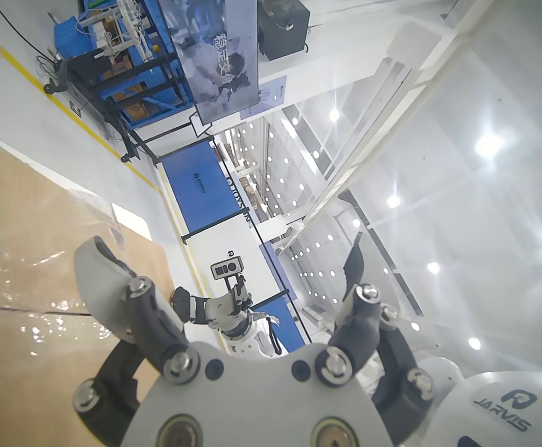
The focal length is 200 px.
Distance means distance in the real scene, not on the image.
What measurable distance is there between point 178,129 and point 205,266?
6.693 ft

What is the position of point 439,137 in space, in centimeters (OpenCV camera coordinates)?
(336.8, -166.6, 357.2)

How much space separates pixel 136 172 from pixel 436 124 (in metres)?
5.13

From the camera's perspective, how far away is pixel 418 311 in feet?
14.33

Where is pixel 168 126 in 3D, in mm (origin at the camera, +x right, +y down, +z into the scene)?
(-1346, -1498, 2961)

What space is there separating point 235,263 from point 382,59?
530.6 centimetres

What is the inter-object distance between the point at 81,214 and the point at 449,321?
5.54m

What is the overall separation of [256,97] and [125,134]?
166.5 centimetres

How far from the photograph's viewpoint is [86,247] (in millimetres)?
86

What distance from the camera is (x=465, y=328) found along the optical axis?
338.2 cm

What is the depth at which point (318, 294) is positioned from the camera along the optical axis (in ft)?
22.21

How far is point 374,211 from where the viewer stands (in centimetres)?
522.9

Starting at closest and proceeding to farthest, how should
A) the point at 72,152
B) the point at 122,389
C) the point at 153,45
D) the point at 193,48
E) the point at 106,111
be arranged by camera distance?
1. the point at 122,389
2. the point at 72,152
3. the point at 193,48
4. the point at 106,111
5. the point at 153,45

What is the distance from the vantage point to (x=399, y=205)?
14.955 feet

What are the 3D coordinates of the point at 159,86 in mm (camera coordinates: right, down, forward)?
(-1086, -1524, 2121)

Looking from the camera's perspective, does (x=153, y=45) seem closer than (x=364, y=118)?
Yes

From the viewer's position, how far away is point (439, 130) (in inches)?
139.53

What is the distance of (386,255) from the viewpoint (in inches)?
198.31

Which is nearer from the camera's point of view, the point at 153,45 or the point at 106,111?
the point at 106,111

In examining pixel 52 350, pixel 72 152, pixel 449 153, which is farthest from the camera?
pixel 449 153

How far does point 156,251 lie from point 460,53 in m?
5.30

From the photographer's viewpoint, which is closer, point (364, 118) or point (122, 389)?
point (122, 389)

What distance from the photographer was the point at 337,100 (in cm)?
440.1
